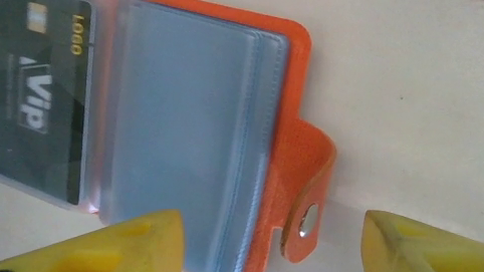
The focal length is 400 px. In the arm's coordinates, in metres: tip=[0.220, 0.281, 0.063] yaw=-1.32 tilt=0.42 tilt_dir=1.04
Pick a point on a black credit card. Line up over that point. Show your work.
Black credit card: at (36, 93)
Where the gripper would land: (311, 166)
Offset right in the picture ≈ -0.115 m
Offset up in the picture ≈ 0.019 m
Picture right, in the arm's axes = (cos(yaw), sin(yaw)) = (cos(-1.32), sin(-1.32)) = (0.248, -0.969)
Picture up, in the arm's axes = (-sin(yaw), cos(yaw)) = (0.969, 0.248)
Move = offset right × picture right + offset up × picture up = -0.115 × (0.248, -0.969) + 0.019 × (0.969, 0.248) = (-0.010, 0.116) m
Goal = tip + move = (0.220, 0.281) + (-0.010, 0.116) = (0.210, 0.397) m
Distance to move = √((-0.010)² + 0.116²) = 0.116 m
Lined up before moving (within 0.02 m)? 0.116 ≥ 0.02, so no
